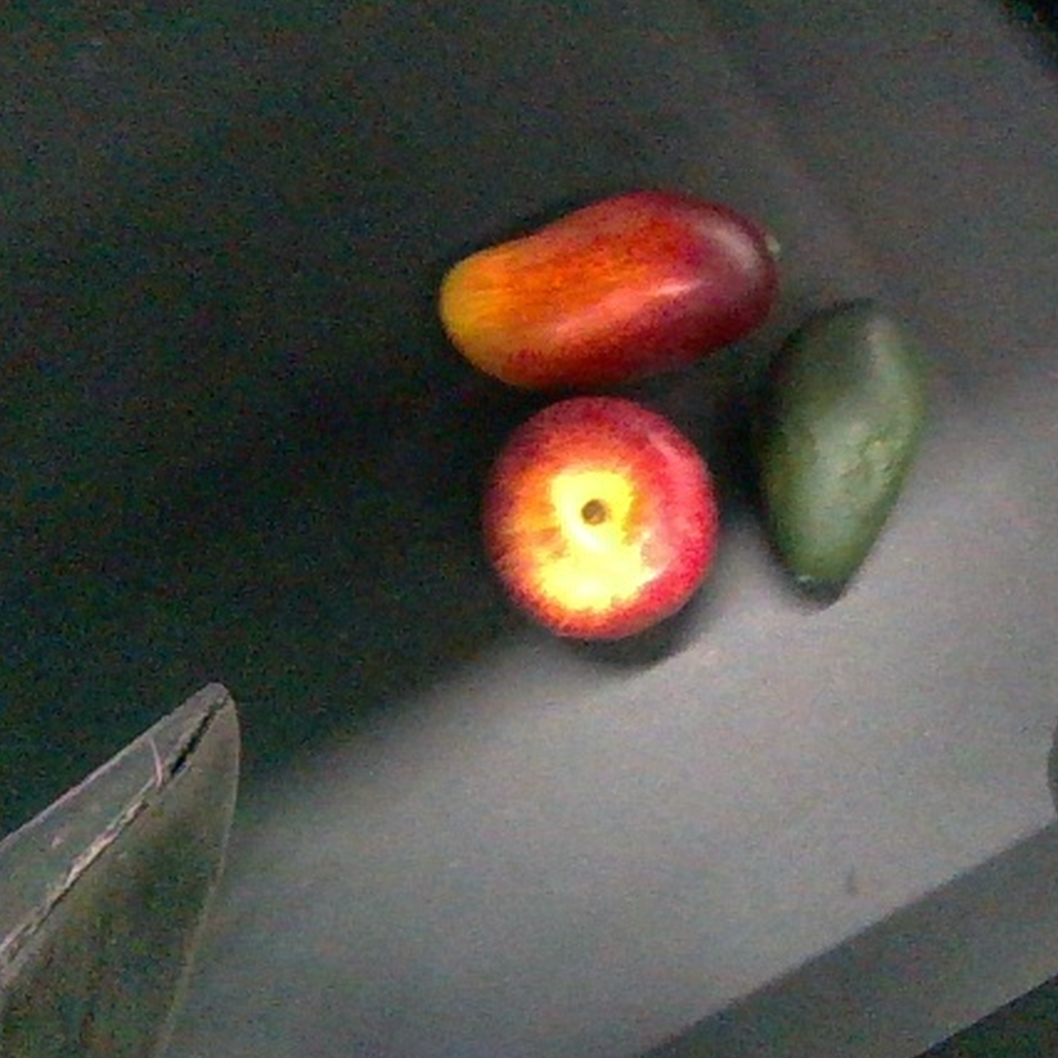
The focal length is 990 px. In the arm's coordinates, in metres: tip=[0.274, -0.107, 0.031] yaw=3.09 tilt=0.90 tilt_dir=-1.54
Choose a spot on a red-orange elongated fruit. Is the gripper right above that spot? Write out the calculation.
Red-orange elongated fruit: pixel (612, 289)
Going straight down, the gripper lands at: (651, 848)
Error right in the picture ≈ -0.010 m
Error up in the picture ≈ 0.174 m
Picture right, in the arm's axes = (cos(yaw), sin(yaw)) = (cos(3.09), sin(3.09)) = (-0.999, 0.052)
Picture up, in the arm's axes = (-sin(yaw), cos(yaw)) = (-0.052, -0.999)
Move = error right * picture right + error up * picture up = -0.010 * (-0.999, 0.052) + 0.174 * (-0.052, -0.999) = (0.001, -0.174) m
New position = tip + move = (0.274, -0.107) + (0.001, -0.174) = (0.275, -0.281) m
Distance to move = sqrt(0.001^2 + (-0.174)^2) = 0.174 m
Lined up (within 0.02 m)? 0.174 >= 0.02, so no
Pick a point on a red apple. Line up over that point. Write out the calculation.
Red apple: pixel (599, 520)
Going straight down, the gripper lands at: (651, 848)
Error right in the picture ≈ -0.014 m
Error up in the picture ≈ 0.090 m
Picture right, in the arm's axes = (cos(yaw), sin(yaw)) = (cos(3.09), sin(3.09)) = (-0.999, 0.052)
Picture up, in the arm's axes = (-sin(yaw), cos(yaw)) = (-0.052, -0.999)
Move = error right * picture right + error up * picture up = -0.014 * (-0.999, 0.052) + 0.090 * (-0.052, -0.999) = (0.009, -0.091) m
New position = tip + move = (0.274, -0.107) + (0.009, -0.091) = (0.283, -0.198) m
Distance to move = sqrt(0.009^2 + (-0.091)^2) = 0.091 m
Lined up before the move (within 0.02 m)? 0.091 >= 0.02, so no
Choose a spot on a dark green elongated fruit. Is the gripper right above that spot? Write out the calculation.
Dark green elongated fruit: pixel (835, 445)
Going straight down, the gripper lands at: (651, 848)
Error right in the picture ≈ 0.061 m
Error up in the picture ≈ 0.119 m
Picture right, in the arm's axes = (cos(yaw), sin(yaw)) = (cos(3.09), sin(3.09)) = (-0.999, 0.052)
Picture up, in the arm's axes = (-sin(yaw), cos(yaw)) = (-0.052, -0.999)
Move = error right * picture right + error up * picture up = 0.061 * (-0.999, 0.052) + 0.119 * (-0.052, -0.999) = (-0.067, -0.116) m
New position = tip + move = (0.274, -0.107) + (-0.067, -0.116) = (0.207, -0.223) m
Distance to move = sqrt((-0.067)^2 + (-0.116)^2) = 0.134 m
Lined up (within 0.02 m)? 0.134 >= 0.02, so no
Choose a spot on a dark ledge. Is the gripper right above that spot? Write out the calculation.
Dark ledge: pixel (959, 947)
Going straight down, the gripper lands at: (651, 848)
Error right in the picture ≈ 0.101 m
Error up in the picture ≈ -0.030 m
Picture right, in the arm's axes = (cos(yaw), sin(yaw)) = (cos(3.09), sin(3.09)) = (-0.999, 0.052)
Picture up, in the arm's axes = (-sin(yaw), cos(yaw)) = (-0.052, -0.999)
Move = error right * picture right + error up * picture up = 0.101 * (-0.999, 0.052) + (-0.030) * (-0.052, -0.999) = (-0.099, 0.035) m
New position = tip + move = (0.274, -0.107) + (-0.099, 0.035) = (0.175, -0.072) m
Distance to move = sqrt((-0.099)^2 + 0.035^2) = 0.105 m
Lined up (within 0.02 m)? 0.105 >= 0.02, so no
